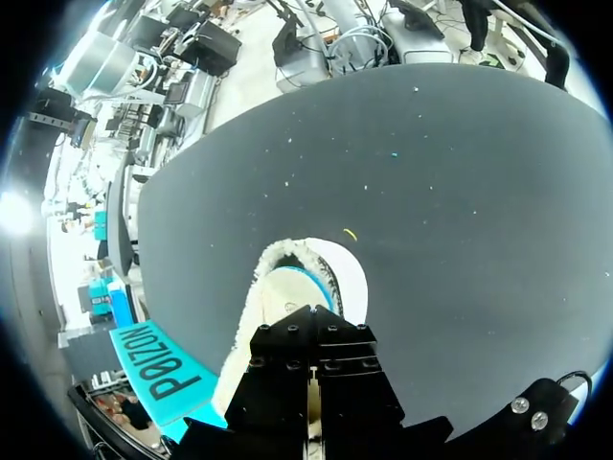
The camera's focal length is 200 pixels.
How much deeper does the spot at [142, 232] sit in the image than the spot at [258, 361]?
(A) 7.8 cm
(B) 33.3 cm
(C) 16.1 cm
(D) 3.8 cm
B

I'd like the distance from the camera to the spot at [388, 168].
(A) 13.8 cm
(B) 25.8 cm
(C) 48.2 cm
A

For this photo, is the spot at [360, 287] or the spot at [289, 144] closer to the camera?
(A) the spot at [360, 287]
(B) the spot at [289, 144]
A

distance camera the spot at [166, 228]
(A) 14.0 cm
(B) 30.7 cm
B

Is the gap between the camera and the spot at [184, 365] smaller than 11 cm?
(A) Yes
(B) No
B

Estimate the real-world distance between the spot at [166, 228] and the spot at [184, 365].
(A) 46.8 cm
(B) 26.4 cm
B

